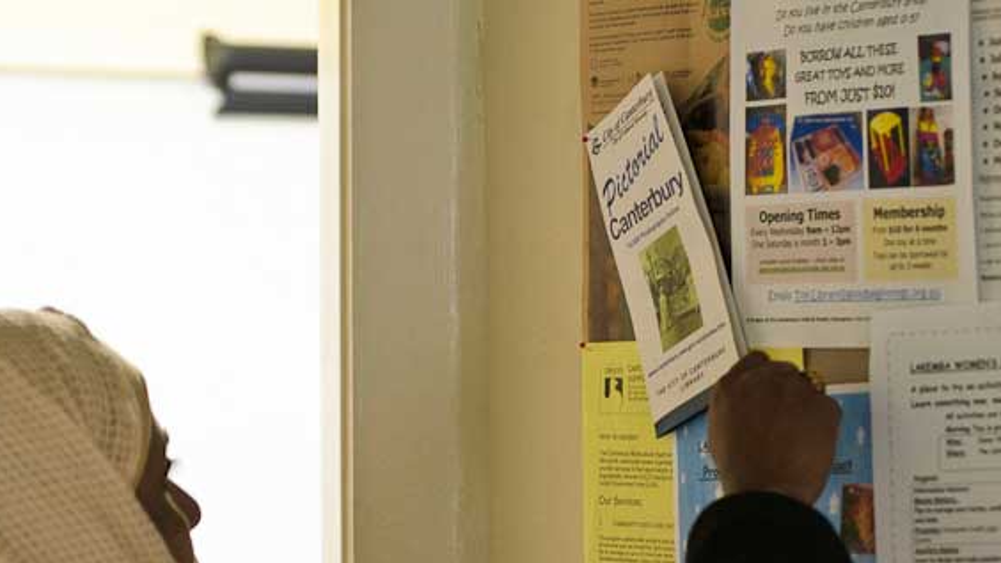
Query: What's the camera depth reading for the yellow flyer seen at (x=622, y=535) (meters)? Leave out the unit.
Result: 1.45
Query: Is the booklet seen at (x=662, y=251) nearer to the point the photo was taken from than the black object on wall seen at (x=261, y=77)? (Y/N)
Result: Y.
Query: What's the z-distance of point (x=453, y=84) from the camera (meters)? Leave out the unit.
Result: 1.52
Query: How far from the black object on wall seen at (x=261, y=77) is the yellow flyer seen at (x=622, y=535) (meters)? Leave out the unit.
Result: 1.95
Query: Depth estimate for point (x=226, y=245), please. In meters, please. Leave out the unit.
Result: 3.33
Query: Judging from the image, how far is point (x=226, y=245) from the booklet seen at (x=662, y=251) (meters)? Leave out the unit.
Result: 2.02
